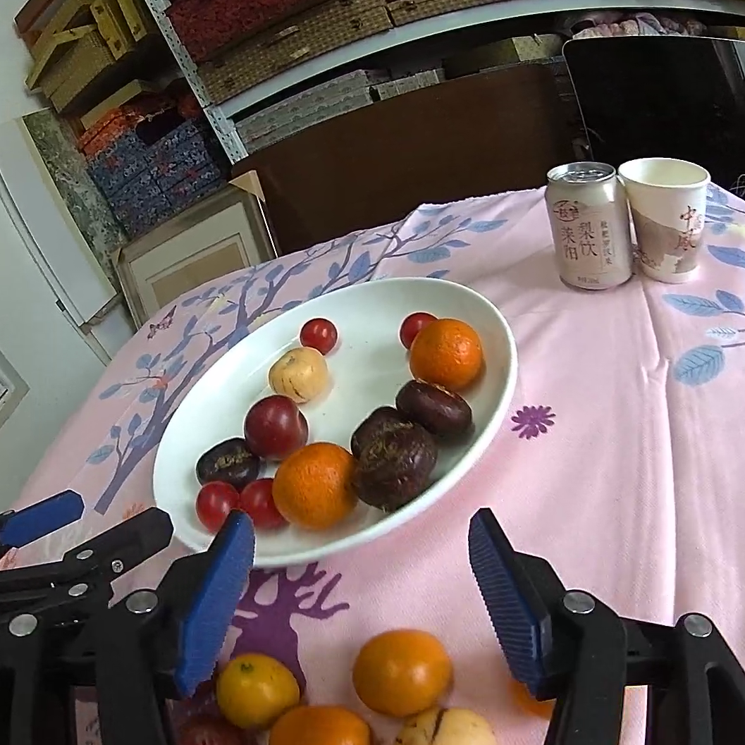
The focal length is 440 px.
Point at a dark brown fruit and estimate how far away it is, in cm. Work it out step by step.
Pixel: (393, 469)
Edge pixels: (361, 499), (428, 432)
Apparent span = sqrt((428 - 361)^2 + (499 - 432)^2) = 95 px
Actual span ≈ 4.2 cm
Depth = focal length * actual span / apparent span = 440 * 4.2 / 95 = 19.5 cm
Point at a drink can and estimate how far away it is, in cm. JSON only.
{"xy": [589, 218], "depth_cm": 25.3}
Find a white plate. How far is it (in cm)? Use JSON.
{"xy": [369, 370], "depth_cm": 31.8}
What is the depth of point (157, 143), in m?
1.11
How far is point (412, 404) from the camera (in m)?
0.22
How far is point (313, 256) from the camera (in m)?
0.54
